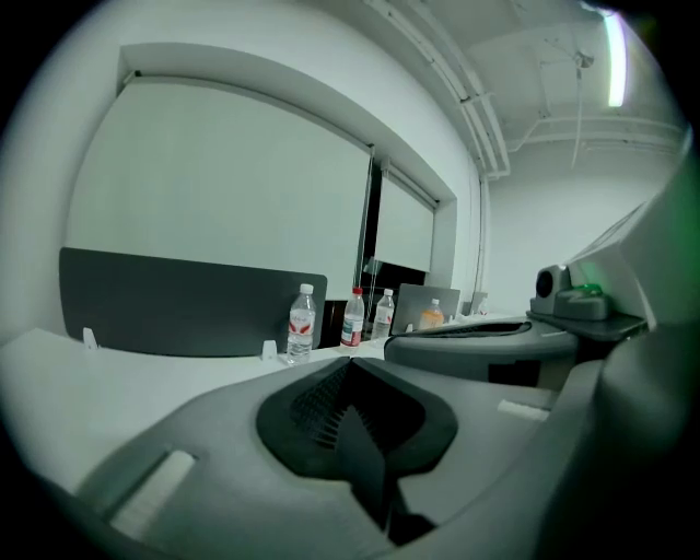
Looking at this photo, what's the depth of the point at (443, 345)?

Approximately 7.1 cm.

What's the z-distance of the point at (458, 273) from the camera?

Approximately 131.0 cm.

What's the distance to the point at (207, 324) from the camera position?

Approximately 32.3 cm.

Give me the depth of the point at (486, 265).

Approximately 191.1 cm.

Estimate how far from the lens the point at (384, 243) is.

Approximately 99.0 cm.

